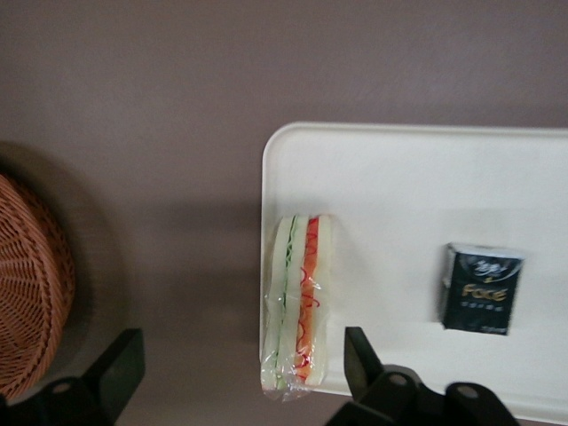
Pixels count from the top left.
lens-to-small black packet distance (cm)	28
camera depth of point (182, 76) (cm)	32
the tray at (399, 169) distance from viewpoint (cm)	30
